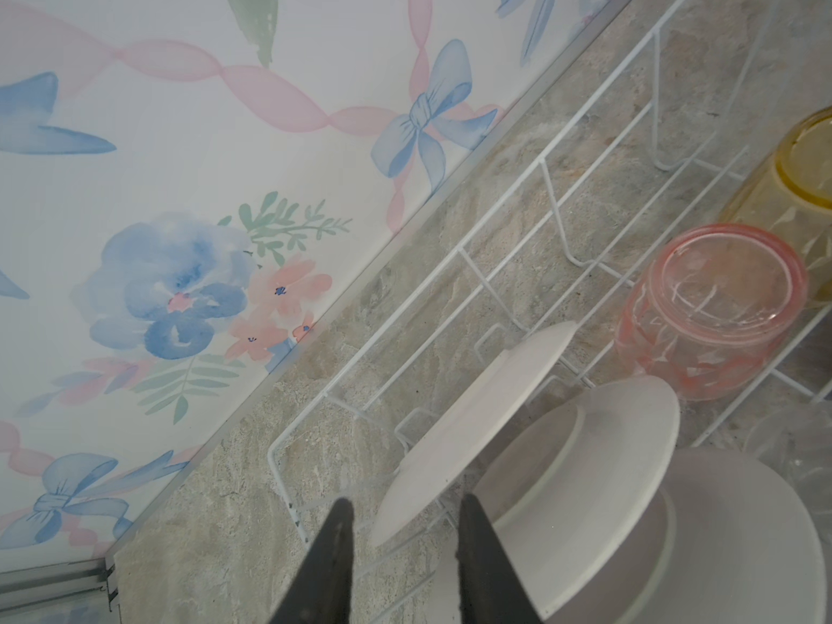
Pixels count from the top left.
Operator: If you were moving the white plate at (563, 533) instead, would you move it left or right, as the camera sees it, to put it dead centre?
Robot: left
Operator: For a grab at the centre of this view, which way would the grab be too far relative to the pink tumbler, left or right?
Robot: left
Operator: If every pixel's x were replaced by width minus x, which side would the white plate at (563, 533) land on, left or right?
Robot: left
